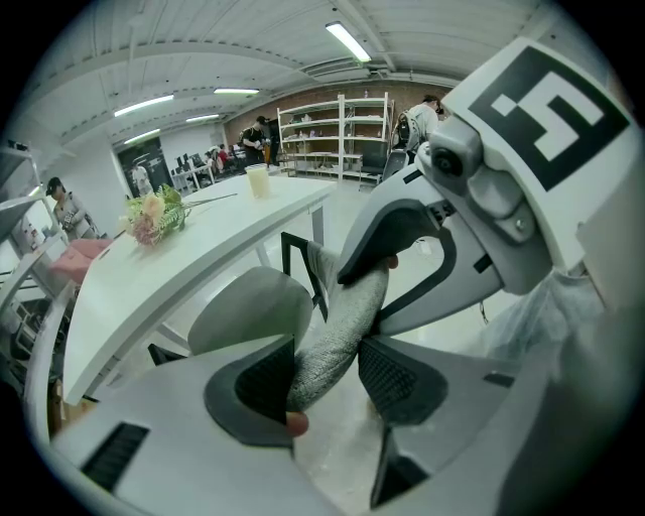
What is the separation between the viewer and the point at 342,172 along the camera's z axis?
344.5cm

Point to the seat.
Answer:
(246,306)

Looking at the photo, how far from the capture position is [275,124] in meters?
3.54

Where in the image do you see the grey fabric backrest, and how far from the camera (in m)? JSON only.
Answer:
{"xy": [338, 333], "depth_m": 0.092}

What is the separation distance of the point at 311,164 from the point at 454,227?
453.9 cm

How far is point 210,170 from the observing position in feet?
11.21

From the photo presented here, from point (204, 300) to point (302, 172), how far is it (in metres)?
4.13

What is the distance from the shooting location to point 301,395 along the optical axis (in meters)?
0.07

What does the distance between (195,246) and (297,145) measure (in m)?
4.61

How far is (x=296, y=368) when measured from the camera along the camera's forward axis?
0.08m

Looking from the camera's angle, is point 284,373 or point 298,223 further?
point 298,223

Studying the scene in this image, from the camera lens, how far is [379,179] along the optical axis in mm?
3077

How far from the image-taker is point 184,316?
878 mm

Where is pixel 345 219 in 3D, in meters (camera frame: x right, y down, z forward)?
(0.295, -0.504, 1.920)

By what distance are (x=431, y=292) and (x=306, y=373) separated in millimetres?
86

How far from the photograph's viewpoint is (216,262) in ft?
0.72

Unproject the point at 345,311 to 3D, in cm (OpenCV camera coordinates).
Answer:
(1.6, 3.8, 10.4)

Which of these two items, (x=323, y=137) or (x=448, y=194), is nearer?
(x=448, y=194)

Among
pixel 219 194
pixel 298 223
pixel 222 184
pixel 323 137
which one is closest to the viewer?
pixel 219 194
